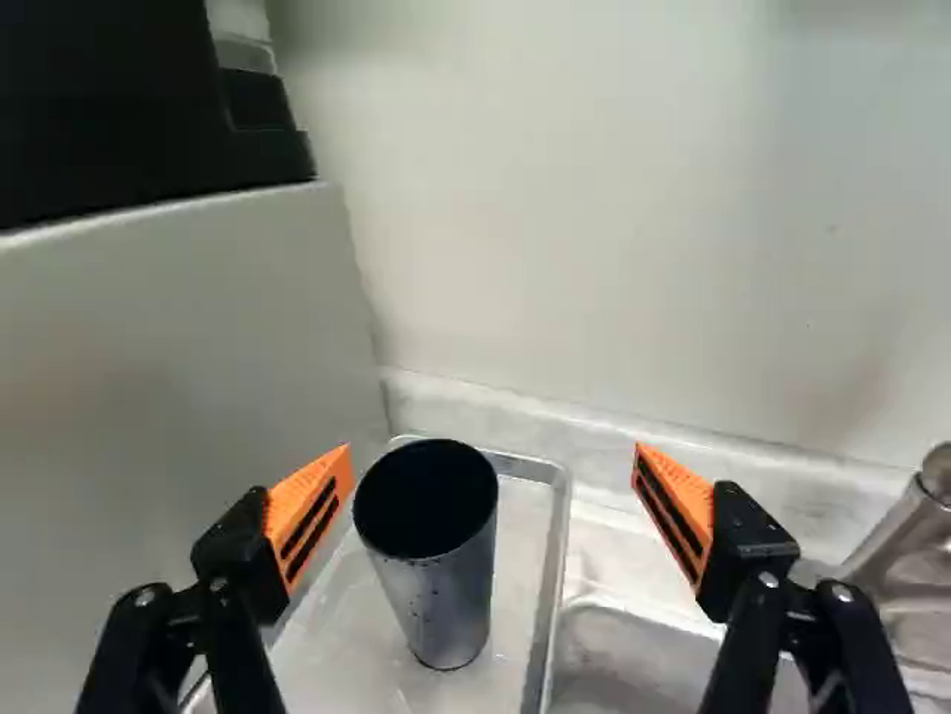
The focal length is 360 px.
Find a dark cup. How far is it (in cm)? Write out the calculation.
Position in the image: (427, 499)
Edges: (416, 655), (430, 441)
Span in the image = sqrt((430 - 416)^2 + (655 - 441)^2) = 214 px
Actual span ≈ 16.4 cm
Distance = focal length * actual span / span in the image = 360 * 16.4 / 214 = 27.6 cm
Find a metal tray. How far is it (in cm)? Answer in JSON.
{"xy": [342, 658], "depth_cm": 28.5}
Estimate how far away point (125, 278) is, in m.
0.171
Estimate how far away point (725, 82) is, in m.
0.240
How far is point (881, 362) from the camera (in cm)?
29.6
